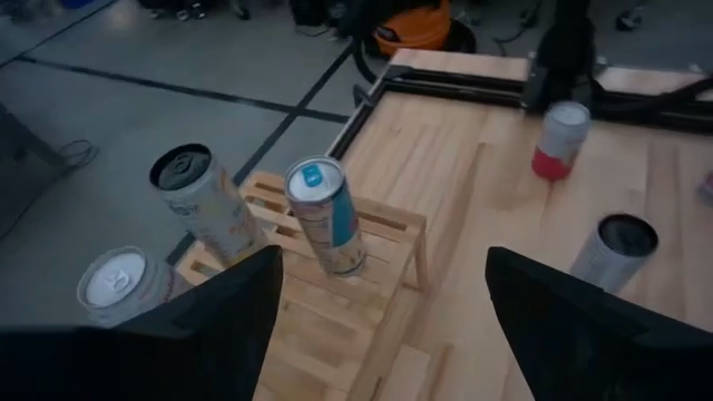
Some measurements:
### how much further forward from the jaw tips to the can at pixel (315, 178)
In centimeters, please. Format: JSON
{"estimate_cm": 18.8}

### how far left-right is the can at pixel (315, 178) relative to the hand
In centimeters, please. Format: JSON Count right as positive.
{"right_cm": -4.6}

